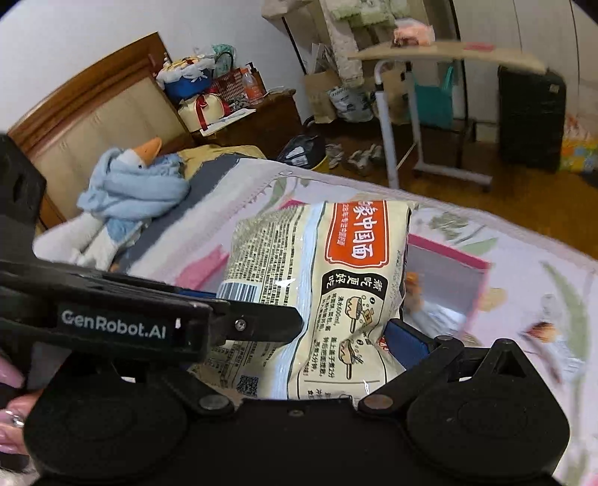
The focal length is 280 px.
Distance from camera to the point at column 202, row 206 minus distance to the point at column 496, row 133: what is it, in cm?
-42.2 cm.
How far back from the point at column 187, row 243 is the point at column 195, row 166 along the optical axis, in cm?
27.1 cm.
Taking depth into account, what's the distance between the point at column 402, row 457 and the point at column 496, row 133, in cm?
175.3 cm.
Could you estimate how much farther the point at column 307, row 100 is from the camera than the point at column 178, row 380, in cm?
155.3 cm.
